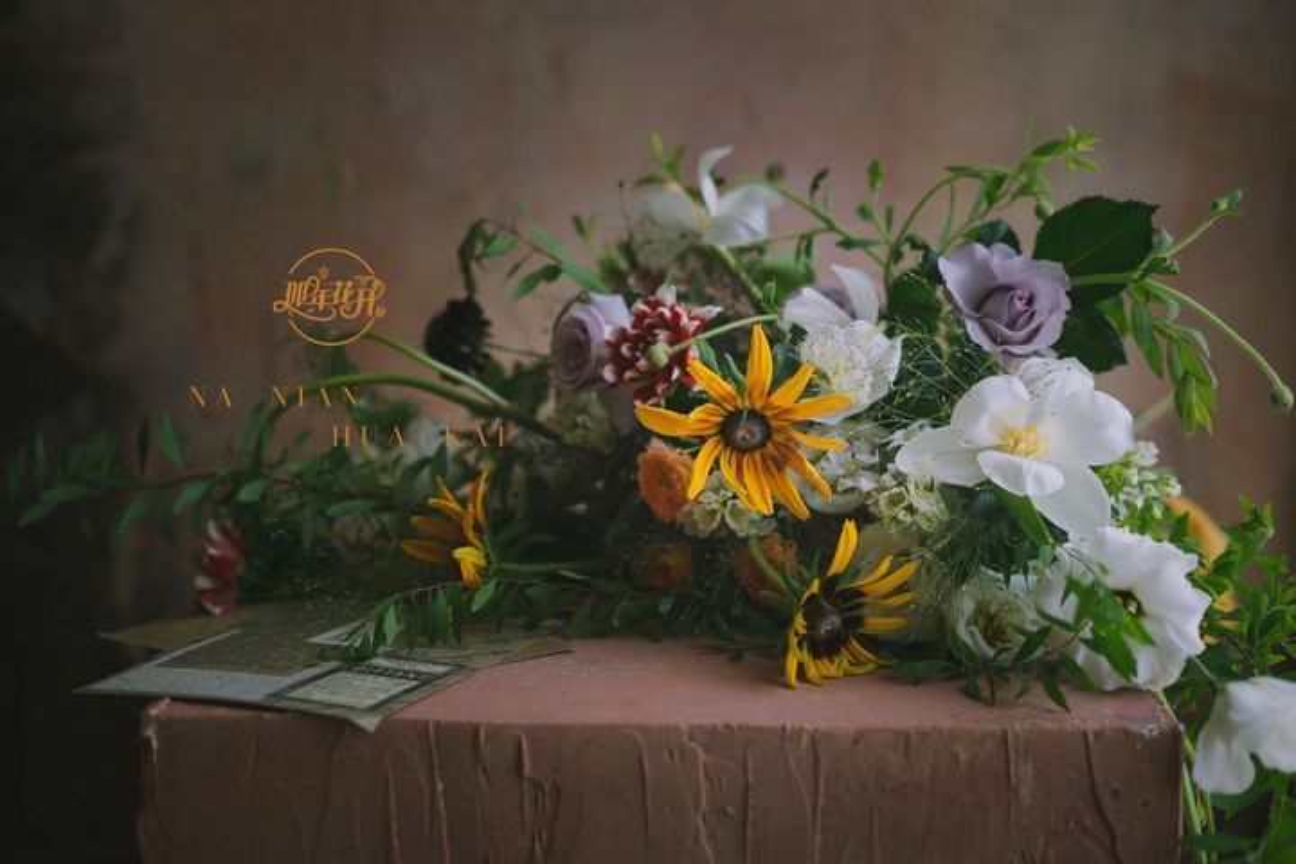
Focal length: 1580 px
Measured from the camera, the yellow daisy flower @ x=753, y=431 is 27.5 in away.
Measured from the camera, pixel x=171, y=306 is 40.6 in away.
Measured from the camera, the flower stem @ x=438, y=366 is 33.8 in away.
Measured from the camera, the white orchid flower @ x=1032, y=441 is 26.4 in away.
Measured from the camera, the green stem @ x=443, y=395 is 34.4 in away.
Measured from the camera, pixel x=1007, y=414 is 26.4 in away.
